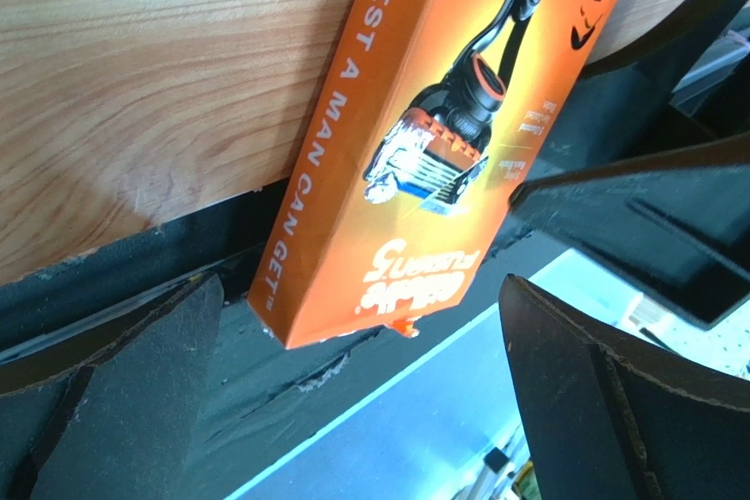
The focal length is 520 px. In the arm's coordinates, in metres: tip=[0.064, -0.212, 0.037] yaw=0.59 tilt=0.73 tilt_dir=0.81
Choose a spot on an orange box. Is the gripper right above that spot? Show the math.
Orange box: at (430, 122)
Going straight down, the gripper lands at: (339, 267)
Error right in the picture: about 0.034 m
Error up in the picture: about 0.036 m
Picture right, in the arm's axes = (cos(yaw), sin(yaw)) = (cos(0.59), sin(0.59)) = (0.831, 0.556)
Picture up, in the arm's axes = (-sin(yaw), cos(yaw)) = (-0.556, 0.831)
Move = error right * picture right + error up * picture up = 0.034 * (0.831, 0.556) + 0.036 * (-0.556, 0.831) = (0.008, 0.049) m
Target = tip + move = (0.064, -0.212) + (0.008, 0.049) = (0.072, -0.163) m
Length of the move = sqrt(0.008^2 + 0.049^2) = 0.050 m
Lined up (within 0.02 m)? 0.050 >= 0.02, so no
